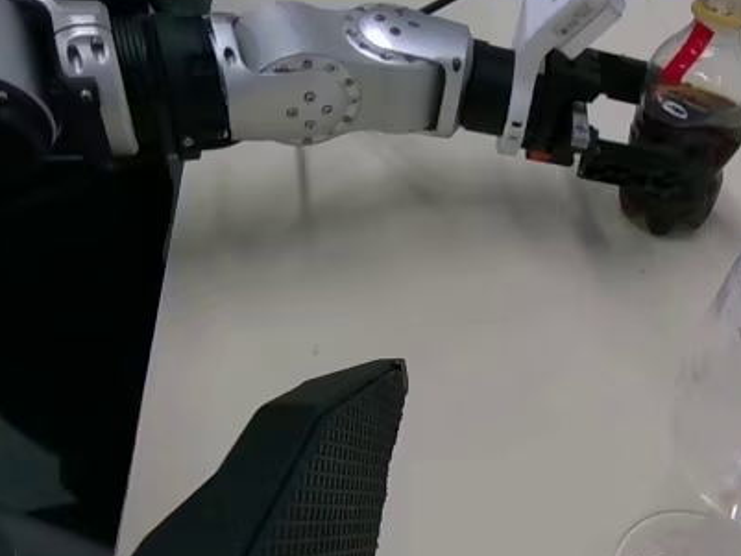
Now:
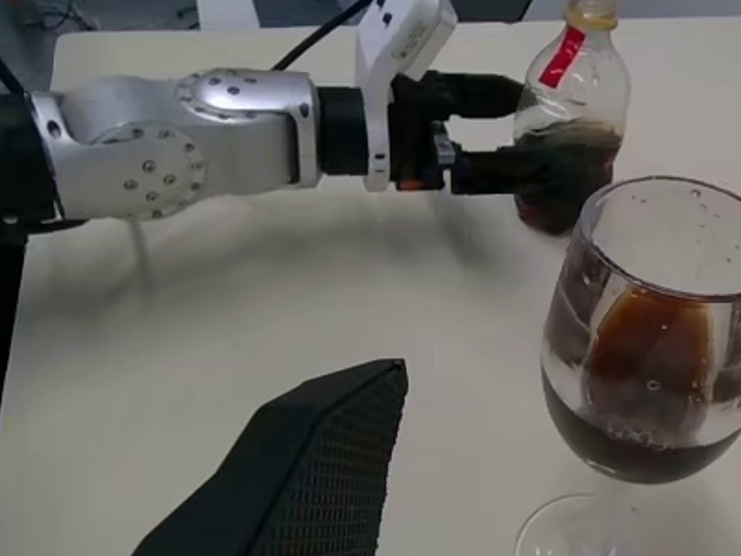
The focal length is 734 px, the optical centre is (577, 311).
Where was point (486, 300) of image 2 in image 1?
[604, 292]
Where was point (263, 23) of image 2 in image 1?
out of view
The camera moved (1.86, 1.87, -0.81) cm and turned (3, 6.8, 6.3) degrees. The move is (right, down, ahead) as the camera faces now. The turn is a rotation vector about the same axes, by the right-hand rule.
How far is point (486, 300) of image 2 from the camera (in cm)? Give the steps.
Match in image 1: (604, 292)
Lens distortion: small
With the camera's turn undone = (604, 292) rotated by (-3, -6.8, -6.3) degrees = (517, 332)
Disparity in y = 332 - 300 = 32 px
Pixels from centre = 332 - 311 = 21 px
Depth = (focal length * move down - pixels from centre * move ahead) / disparity = (734 * 1.87 - 21 * (-0.81)) / 32 = (1372.58 - (-17.01)) / 32 = 1389.59 / 32 = 43.4 cm
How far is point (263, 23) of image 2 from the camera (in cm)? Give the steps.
Match in image 1: out of view, so can't triangulate
Depth ~ 92.4 cm
